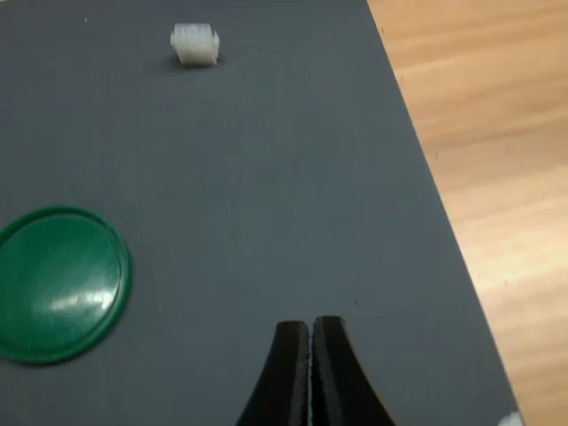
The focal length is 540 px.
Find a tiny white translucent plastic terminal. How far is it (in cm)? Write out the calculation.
Position in the image: (196, 42)
Endpoints: (171, 44), (218, 44)
Size in pixels = 218 - 171 = 47 px
True size: about 2.9 cm
Distance = focal length * true size / size in pixels = 540 * 2.9 / 47 = 33.3 cm
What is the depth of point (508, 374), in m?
0.27
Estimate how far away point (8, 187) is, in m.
0.32
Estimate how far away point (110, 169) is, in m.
0.32
